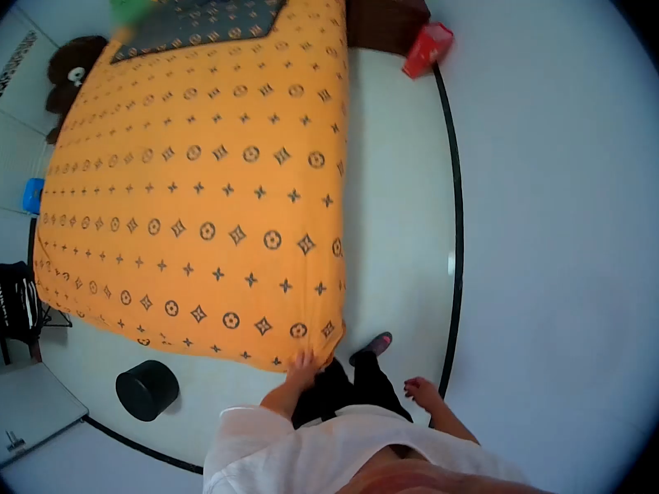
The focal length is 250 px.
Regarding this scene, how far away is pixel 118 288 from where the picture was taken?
2.107 feet

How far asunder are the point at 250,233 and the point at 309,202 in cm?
19.3

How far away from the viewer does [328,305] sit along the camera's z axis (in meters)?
0.740

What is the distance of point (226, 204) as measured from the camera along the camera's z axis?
70.3 centimetres

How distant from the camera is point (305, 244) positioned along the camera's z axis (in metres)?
0.714

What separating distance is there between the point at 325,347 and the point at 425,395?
1.188 feet

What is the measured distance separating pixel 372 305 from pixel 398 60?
1.598 metres

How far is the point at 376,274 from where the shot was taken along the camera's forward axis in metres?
1.306

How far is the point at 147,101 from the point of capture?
2.208ft

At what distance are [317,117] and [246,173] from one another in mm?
288

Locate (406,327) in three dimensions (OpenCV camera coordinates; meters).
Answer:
(0.425, 0.434, 1.280)

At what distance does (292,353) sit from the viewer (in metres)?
0.716

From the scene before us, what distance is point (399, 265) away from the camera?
1307 millimetres

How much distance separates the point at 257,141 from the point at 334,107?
28.8cm

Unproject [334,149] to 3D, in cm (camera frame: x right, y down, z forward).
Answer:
(1.9, -31.1, 76.2)

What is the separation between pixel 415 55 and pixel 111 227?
5.716 ft

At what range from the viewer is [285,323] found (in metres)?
0.708

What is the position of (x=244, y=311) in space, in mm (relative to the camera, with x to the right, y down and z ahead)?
(-244, 189, 688)
